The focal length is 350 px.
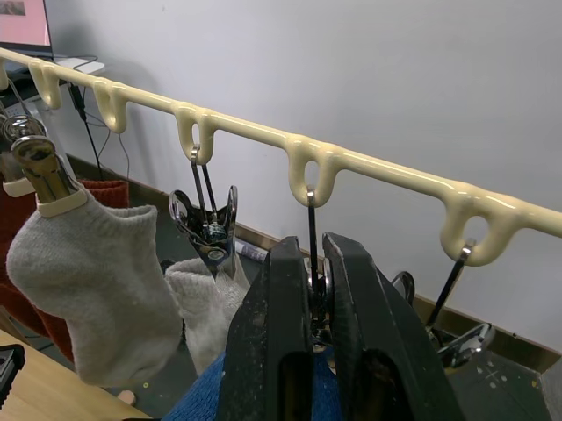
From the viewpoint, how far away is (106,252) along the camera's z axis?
0.750ft

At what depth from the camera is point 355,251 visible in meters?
0.085

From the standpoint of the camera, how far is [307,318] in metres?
0.065

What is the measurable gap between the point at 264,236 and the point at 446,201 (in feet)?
3.205

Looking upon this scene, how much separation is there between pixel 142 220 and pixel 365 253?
0.645 ft

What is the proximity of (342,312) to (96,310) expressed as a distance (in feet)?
0.740

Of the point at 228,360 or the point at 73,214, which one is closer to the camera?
the point at 228,360

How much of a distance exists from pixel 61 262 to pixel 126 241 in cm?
4.1

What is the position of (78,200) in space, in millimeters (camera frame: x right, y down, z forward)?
(-123, -5, 205)

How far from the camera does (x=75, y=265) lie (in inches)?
8.46

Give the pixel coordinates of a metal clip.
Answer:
(313, 285)

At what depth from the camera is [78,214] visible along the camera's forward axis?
208 millimetres

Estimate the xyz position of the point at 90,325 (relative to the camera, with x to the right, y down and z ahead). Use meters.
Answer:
(-0.136, 0.083, 0.239)

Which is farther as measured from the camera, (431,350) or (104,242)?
(104,242)

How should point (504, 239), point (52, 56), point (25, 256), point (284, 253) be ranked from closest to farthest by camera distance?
point (284, 253) < point (504, 239) < point (25, 256) < point (52, 56)

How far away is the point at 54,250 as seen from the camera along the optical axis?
0.204 metres

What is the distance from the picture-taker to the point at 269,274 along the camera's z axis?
0.076 m

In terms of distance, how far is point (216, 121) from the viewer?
0.155m
